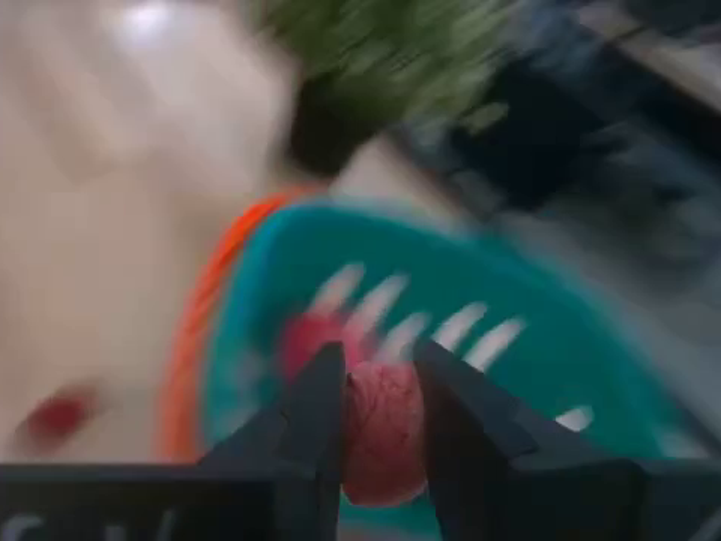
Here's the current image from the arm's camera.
Prompt: Quick one: depth of the point at (51,456), in metres?
Response: 0.20

Prompt: Say the depth of the point at (598,50). In metres, please.
Response: 2.40

Prompt: Report the depth value at the point at (123,212). In metres, please.
Response: 0.31

Prompt: Could you estimate how far the point at (530,154) is from the camera, in metres?
Response: 2.23

Prompt: What's the z-distance of the point at (609,176) from the camera, in metres?
Response: 2.59

Prompt: Depth of the point at (284,433) from the viewer, in metres?
Response: 0.06

Prompt: How far does the point at (556,122) lie from the point of view of this shot, in metres?
Response: 2.13

Prompt: How far are the point at (51,456) and the point at (123,212) from each other, in metres?
Response: 0.16

